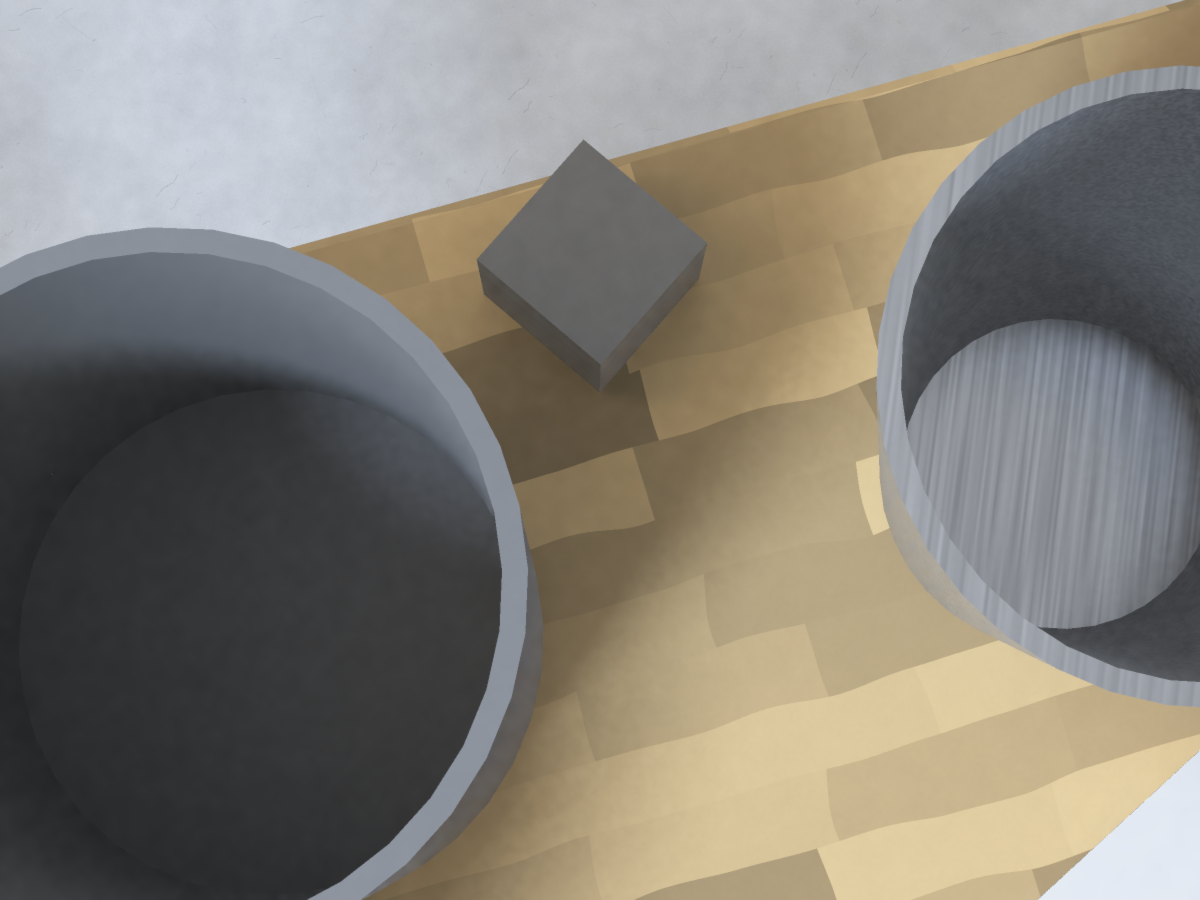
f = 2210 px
* **the cube @ (591, 265) distance from lens:** 33.6 centimeters.
* **point (377, 563) distance from lens:** 35.1 centimeters.
* **point (833, 311) distance from lens:** 36.1 centimeters.
